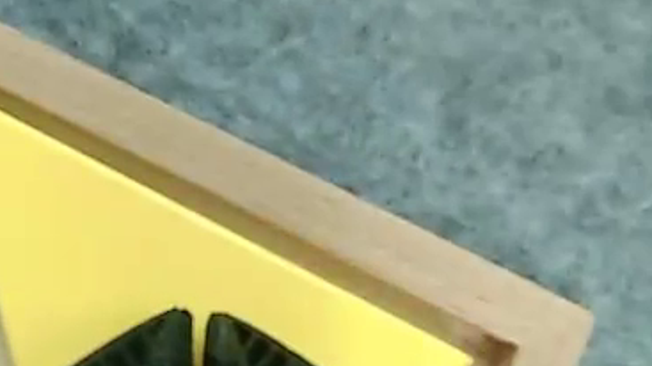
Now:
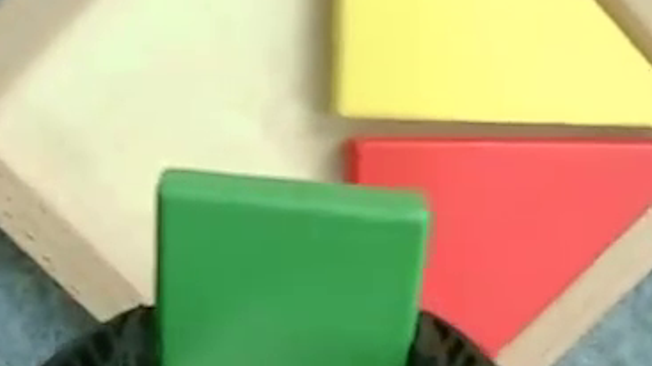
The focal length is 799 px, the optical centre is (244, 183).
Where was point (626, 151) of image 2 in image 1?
out of view
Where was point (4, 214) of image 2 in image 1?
out of view
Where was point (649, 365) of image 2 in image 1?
out of view
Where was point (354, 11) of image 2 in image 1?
out of view
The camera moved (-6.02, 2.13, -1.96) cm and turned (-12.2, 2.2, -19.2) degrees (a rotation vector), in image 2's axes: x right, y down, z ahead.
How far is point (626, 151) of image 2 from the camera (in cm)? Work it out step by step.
In image 1: out of view, so can't triangulate
Depth by eye ≈ 15.1 cm
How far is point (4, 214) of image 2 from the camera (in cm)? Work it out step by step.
In image 1: out of view, so can't triangulate
Depth by eye ≈ 14.6 cm
